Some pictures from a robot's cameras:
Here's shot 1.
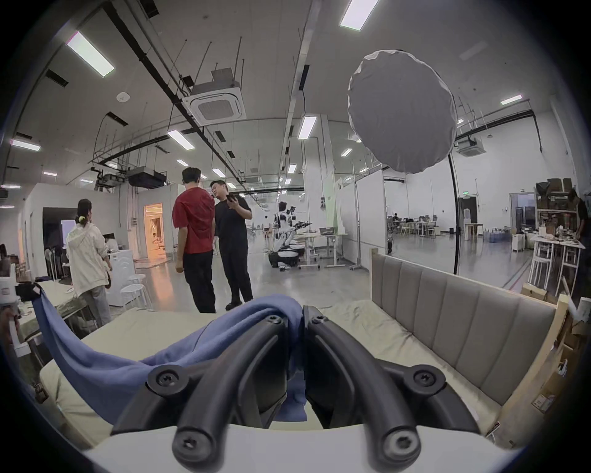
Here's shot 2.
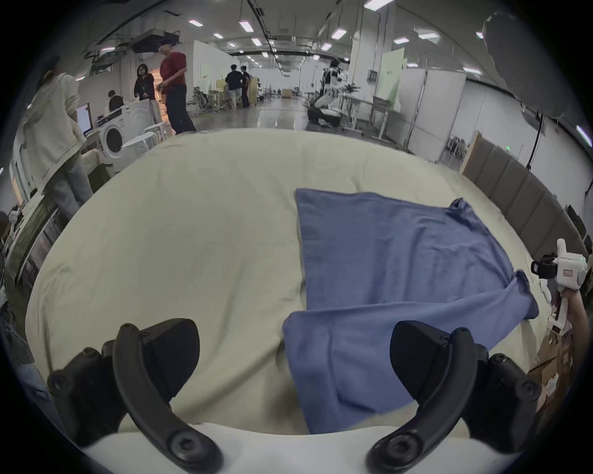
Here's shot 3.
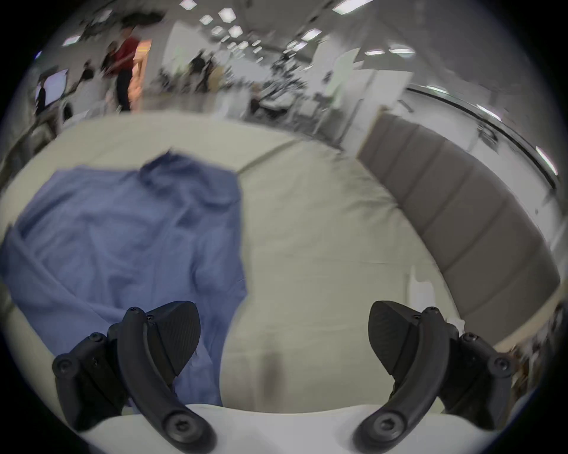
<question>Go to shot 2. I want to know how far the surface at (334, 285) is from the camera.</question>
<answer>Approx. 0.20m</answer>
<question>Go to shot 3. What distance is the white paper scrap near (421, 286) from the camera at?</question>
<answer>Approx. 0.27m</answer>
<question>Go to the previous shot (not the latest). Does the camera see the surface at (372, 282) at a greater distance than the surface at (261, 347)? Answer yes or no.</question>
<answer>Yes</answer>
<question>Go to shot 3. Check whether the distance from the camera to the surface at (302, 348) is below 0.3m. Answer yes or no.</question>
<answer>Yes</answer>
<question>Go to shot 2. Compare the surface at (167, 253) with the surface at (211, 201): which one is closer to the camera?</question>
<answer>The surface at (167, 253)</answer>
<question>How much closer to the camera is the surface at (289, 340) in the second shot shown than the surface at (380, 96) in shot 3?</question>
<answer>1.64m</answer>
